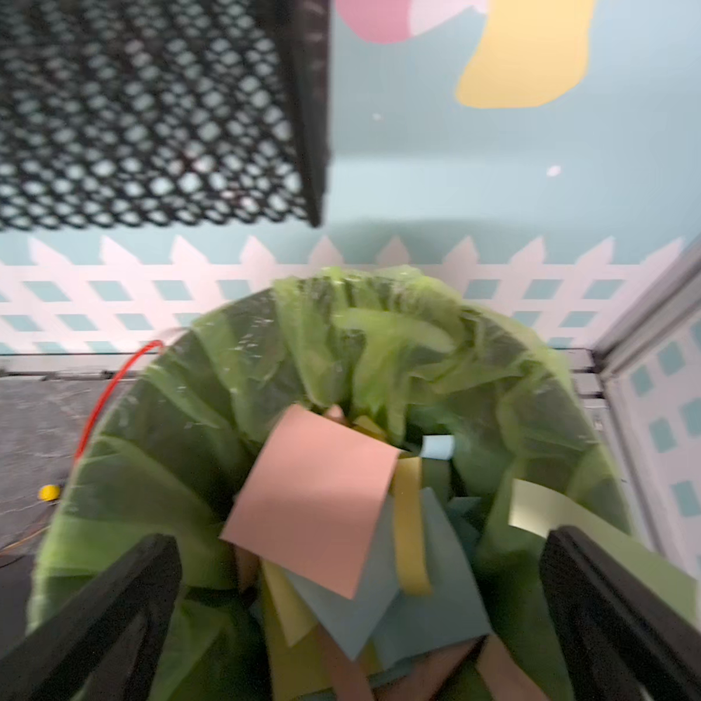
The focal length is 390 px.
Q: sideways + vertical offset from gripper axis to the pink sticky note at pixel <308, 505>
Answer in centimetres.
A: The sideways and vertical offset from the gripper's axis to the pink sticky note at pixel <308, 505> is 3.0 centimetres left and 8.5 centimetres down.
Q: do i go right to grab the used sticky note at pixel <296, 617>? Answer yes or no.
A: no
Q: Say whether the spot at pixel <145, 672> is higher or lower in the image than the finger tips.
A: The spot at pixel <145, 672> is lower in the image.
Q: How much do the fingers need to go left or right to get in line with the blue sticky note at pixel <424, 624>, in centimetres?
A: 3.6 centimetres right to line up with the blue sticky note at pixel <424, 624>.
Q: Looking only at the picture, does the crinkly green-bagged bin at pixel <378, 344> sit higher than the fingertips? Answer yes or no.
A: Yes.
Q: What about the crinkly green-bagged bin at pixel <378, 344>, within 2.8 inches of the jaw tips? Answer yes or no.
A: no
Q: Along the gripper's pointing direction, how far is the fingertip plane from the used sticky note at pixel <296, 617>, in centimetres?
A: 6.4 centimetres forward.
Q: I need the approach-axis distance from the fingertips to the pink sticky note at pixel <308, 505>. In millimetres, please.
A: Approximately 93 millimetres.
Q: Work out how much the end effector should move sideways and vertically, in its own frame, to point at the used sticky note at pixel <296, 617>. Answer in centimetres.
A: To line the gripper up with the used sticky note at pixel <296, 617> in its own frame, it should move 3.5 centimetres left and 13.0 centimetres down.
